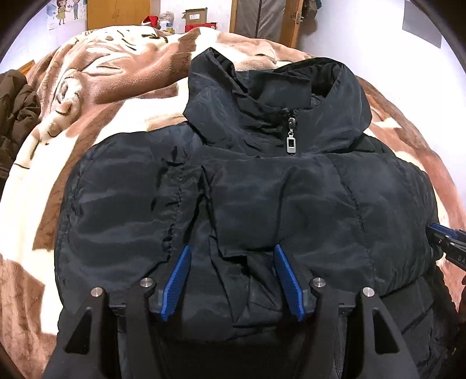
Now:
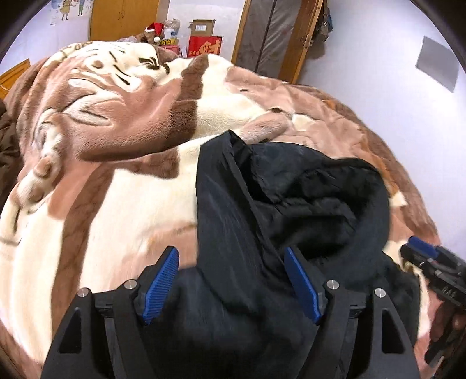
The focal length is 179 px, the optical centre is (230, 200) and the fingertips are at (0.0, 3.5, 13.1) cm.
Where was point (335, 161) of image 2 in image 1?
[302, 63]
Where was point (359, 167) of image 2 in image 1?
[324, 63]
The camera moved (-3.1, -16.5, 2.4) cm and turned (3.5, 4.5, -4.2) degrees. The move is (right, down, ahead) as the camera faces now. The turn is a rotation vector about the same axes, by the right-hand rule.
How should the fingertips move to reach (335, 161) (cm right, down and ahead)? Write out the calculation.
In image 1: (302, 63)
Lens distortion: too large to triangulate
Estimated depth ≈ 23.4 cm
Right of the camera ≈ 16.1 cm
Down from the camera ≈ -5.9 cm
From the fingertips = (right, down, depth) - fingertips = (16.1, -5.9, 23.4) - (0.0, 3.5, 13.1) = (16.1, -9.4, 10.3) cm
Between the fingers? no
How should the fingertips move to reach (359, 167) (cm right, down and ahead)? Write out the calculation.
In image 1: (324, 63)
Lens distortion: too large to triangulate
Estimated depth ≈ 21.6 cm
Right of the camera ≈ 19.5 cm
Down from the camera ≈ -4.9 cm
From the fingertips = (right, down, depth) - fingertips = (19.5, -4.9, 21.6) - (0.0, 3.5, 13.1) = (19.5, -8.4, 8.5) cm
Between the fingers? no
